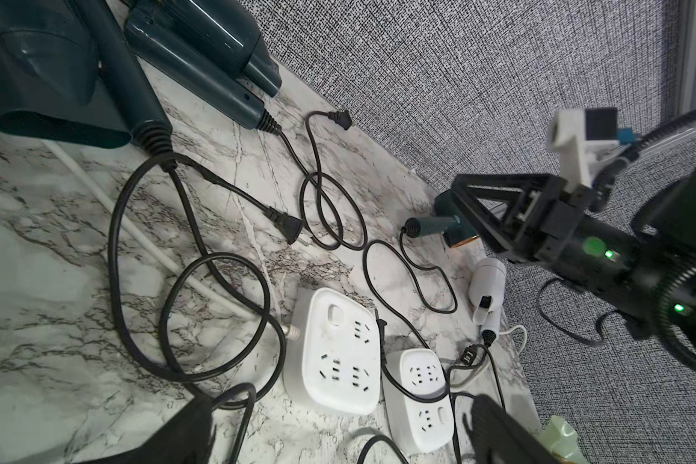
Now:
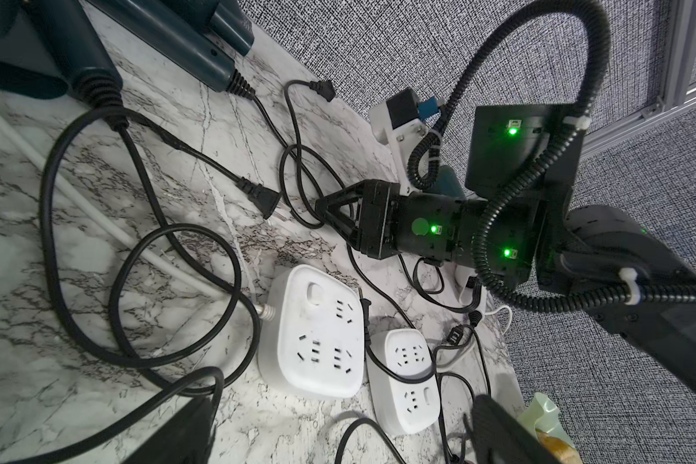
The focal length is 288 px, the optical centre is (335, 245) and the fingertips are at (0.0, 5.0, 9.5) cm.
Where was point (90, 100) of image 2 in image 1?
[147, 147]
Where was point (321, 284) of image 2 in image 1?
[341, 305]
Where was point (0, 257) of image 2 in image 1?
[76, 284]
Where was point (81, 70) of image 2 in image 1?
[141, 123]
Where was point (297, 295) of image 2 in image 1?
[319, 316]
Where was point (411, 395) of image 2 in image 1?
[425, 414]
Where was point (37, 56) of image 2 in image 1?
[109, 115]
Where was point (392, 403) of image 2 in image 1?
[407, 421]
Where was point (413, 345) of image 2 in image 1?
[427, 365]
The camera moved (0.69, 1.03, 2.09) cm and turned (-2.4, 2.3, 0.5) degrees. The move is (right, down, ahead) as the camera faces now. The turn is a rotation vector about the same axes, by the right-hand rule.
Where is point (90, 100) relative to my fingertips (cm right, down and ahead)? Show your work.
In image 1: (147, 147)
Lens distortion: small
Corrected for the turn = (147, 147) rotated by (2.4, -2.3, -0.5) degrees = (126, 132)
Disparity in x = 126 - 90 = 36 px
Pixels from centre = 126 - 335 = -209 px
Depth = (focal length · move right - pixels from centre · move ahead) / disparity = (288 · 0.69 - (-209) · 2.09) / 36 = (198.72 - (-436.81)) / 36 = 635.53 / 36 = 17.7 cm
Right of the camera ≈ -15.1 cm
Down from the camera ≈ -8.4 cm
From the fingertips = (right, down, depth) - fingertips = (-15.1, -8.4, 17.7) - (0.0, 5.0, 9.5) = (-15.1, -13.4, 8.2) cm
Would the fingertips close on that exact spot? no
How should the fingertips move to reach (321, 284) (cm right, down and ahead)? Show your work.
In image 1: (341, 305)
Lens distortion: small
Corrected for the turn = (341, 305) rotated by (2.4, -2.3, -0.5) degrees = (330, 293)
Disparity in x = 330 - 321 = 9 px, too small to triangulate
Estimated depth ≈ 25.6 cm
Right of the camera ≈ -1.2 cm
Down from the camera ≈ 3.2 cm
From the fingertips = (right, down, depth) - fingertips = (-1.2, 3.2, 25.6) - (0.0, 5.0, 9.5) = (-1.2, -1.8, 16.1) cm
Would the fingertips close on that exact spot? no
